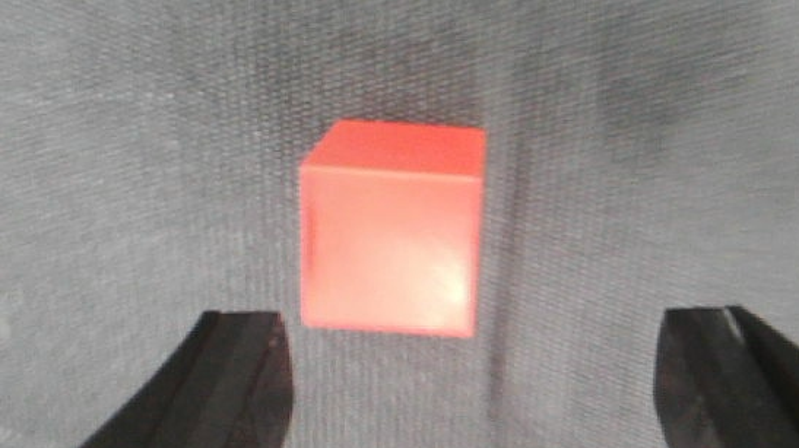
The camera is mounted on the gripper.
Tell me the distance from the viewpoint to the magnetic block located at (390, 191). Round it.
About 5 inches.
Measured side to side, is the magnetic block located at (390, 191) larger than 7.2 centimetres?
Nope.
